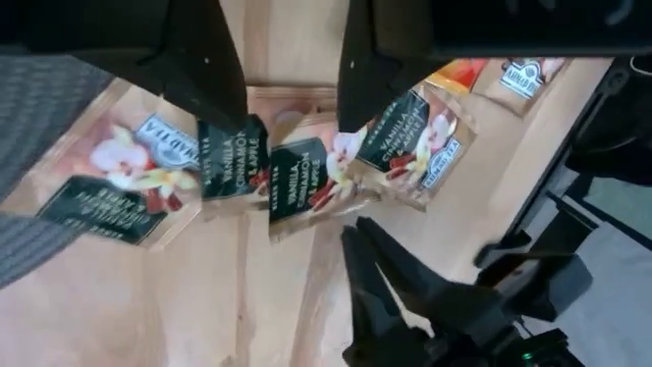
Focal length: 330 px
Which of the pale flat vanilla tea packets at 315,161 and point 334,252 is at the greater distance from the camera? Point 334,252.
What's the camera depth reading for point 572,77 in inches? 8.1 inches.
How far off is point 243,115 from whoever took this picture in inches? 4.1 inches.
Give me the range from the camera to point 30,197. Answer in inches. 5.1 inches.
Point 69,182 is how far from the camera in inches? 5.1 inches.
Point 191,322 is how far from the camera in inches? 8.5 inches.
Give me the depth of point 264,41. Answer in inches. 5.2 inches.
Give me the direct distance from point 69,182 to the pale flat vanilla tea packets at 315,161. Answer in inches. 3.9 inches.
